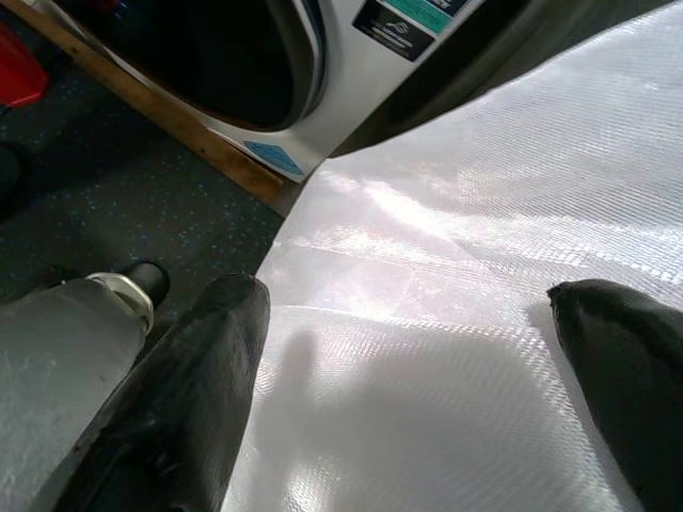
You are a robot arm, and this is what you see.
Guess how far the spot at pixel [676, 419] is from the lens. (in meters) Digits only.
0.067
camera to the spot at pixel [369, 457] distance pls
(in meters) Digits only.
0.119
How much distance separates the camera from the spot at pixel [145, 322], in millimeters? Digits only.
345
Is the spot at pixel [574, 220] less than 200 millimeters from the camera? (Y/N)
Y
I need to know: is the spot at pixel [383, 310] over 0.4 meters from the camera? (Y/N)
N
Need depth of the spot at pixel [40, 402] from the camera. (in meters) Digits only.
0.155
